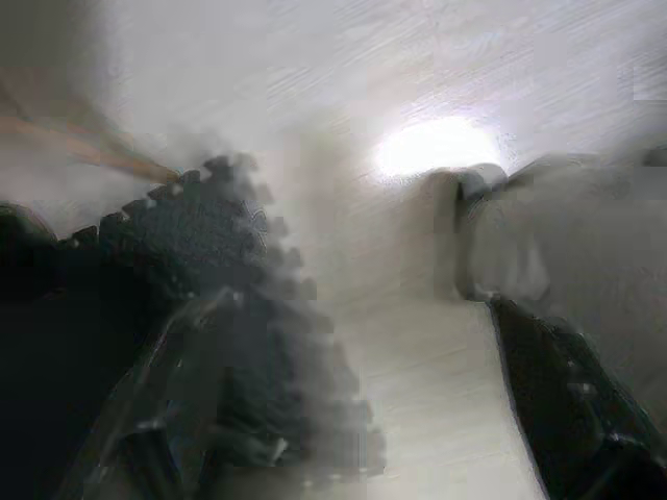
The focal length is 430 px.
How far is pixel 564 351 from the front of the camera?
7.9 cm

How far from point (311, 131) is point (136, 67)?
0.279 m

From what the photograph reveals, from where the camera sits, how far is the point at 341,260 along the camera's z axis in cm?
65.7

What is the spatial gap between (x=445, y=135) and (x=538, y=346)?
1.803 feet

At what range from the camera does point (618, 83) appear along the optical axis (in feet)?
1.821

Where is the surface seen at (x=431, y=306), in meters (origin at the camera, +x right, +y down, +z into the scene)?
(0.145, 0.088, 0.657)

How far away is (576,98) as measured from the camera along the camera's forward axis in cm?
56.3

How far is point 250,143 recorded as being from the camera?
0.631m

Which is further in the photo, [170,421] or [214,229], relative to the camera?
[214,229]

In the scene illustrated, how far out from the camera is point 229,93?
61.8cm

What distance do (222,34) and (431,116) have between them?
0.314m

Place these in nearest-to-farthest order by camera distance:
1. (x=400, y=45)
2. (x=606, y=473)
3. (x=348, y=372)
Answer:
(x=606, y=473) → (x=400, y=45) → (x=348, y=372)

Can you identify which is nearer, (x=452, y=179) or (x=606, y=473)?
(x=606, y=473)

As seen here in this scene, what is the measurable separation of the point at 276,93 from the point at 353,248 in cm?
25.2

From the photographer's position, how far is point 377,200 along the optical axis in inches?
24.74

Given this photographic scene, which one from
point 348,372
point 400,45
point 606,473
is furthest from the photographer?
point 348,372

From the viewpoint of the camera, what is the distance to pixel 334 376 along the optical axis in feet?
2.317

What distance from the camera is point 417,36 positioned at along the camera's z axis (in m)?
0.567

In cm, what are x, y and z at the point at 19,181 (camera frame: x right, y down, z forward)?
(-55.9, -12.0, 74.1)

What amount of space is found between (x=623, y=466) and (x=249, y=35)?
0.640 m

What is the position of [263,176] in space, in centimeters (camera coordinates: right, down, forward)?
(-11.2, -11.0, 63.8)

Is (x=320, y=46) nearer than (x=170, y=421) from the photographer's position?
No

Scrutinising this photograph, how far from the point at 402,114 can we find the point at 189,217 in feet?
1.142
